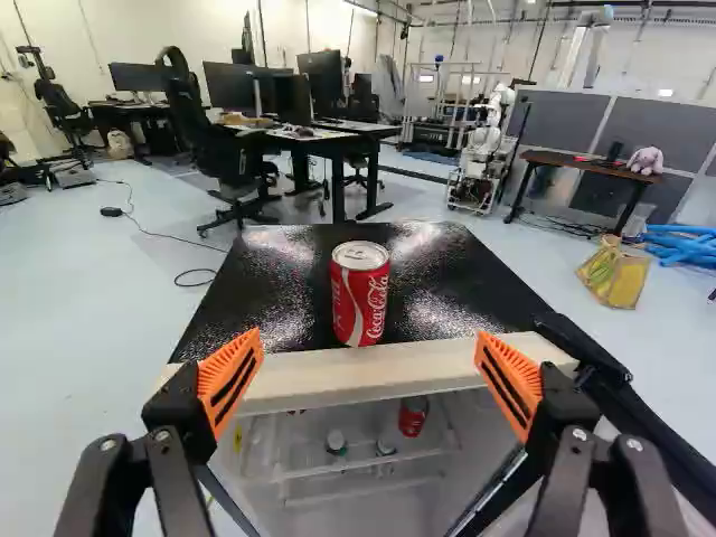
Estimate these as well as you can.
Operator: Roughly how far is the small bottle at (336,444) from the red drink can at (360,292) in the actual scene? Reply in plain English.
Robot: Straight line: 1.7 feet.
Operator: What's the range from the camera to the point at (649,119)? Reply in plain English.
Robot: 7.6 feet.
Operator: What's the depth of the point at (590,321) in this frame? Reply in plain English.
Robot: Around 5.2 feet.
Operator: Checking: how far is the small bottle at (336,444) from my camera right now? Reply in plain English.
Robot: Close to 2.0 feet.
